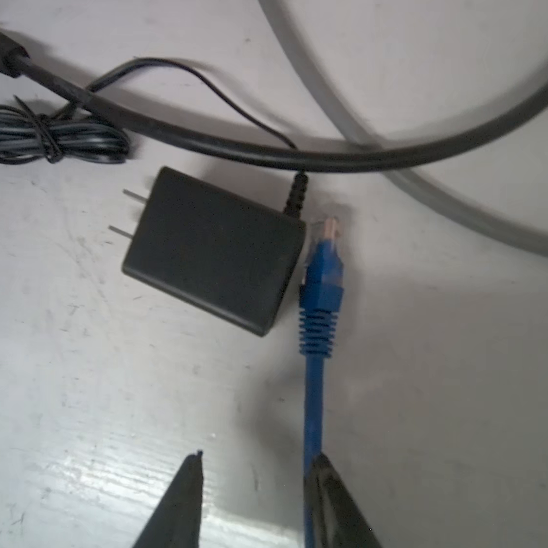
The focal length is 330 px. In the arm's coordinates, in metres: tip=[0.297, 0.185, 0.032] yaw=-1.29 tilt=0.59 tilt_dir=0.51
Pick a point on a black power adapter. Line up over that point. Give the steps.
Black power adapter: at (215, 249)
Where the gripper would land: (261, 442)
Gap right in the picture ≈ -0.011 m
Gap up in the picture ≈ 0.060 m
Picture right, in the arm's axes = (cos(yaw), sin(yaw)) = (cos(-1.29), sin(-1.29)) = (0.277, -0.961)
Picture up, in the arm's axes = (-sin(yaw), cos(yaw)) = (0.961, 0.277)
Move = gap right × picture right + gap up × picture up = -0.011 × (0.277, -0.961) + 0.060 × (0.961, 0.277) = (0.055, 0.027) m
Target = tip + move = (0.297, 0.185) + (0.055, 0.027) = (0.352, 0.212) m
Distance to move = √(0.055² + 0.027²) = 0.061 m
Already lined up (within 0.02 m)? 0.061 ≥ 0.02, so no
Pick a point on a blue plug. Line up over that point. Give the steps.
Blue plug: at (321, 259)
Where the gripper would land: (261, 442)
Gap right in the picture ≈ 0.021 m
Gap up in the picture ≈ 0.058 m
Picture right, in the arm's axes = (cos(yaw), sin(yaw)) = (cos(-1.29), sin(-1.29)) = (0.277, -0.961)
Picture up, in the arm's axes = (-sin(yaw), cos(yaw)) = (0.961, 0.277)
Move = gap right × picture right + gap up × picture up = 0.021 × (0.277, -0.961) + 0.058 × (0.961, 0.277) = (0.062, -0.004) m
Target = tip + move = (0.297, 0.185) + (0.062, -0.004) = (0.359, 0.181) m
Distance to move = √(0.062² + (-0.004)²) = 0.062 m
Already lined up (within 0.02 m)? 0.062 ≥ 0.02, so no
